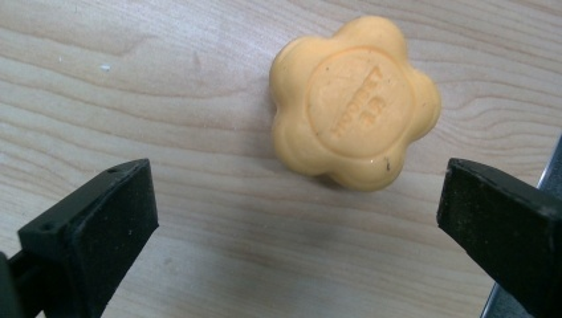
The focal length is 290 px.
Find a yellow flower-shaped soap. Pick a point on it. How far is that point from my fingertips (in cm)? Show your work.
Where the fingertips would meet: pixel (303, 181), depth ≈ 11.2 cm
Yellow flower-shaped soap: pixel (358, 102), depth ≈ 9.5 cm
Forward = object depth - fingertip depth = 9.5 - 11.2 = -1.7 cm
Right of the fingertips ≈ 1.7 cm
Down from the fingertips ≈ -2.7 cm
Total distance = √(forward² + right² + down²) = √((-1.7)² + 1.7² + (-2.7)²) = 3.6 cm
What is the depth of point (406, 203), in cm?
13.2
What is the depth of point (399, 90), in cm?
9.6
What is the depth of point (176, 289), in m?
0.133
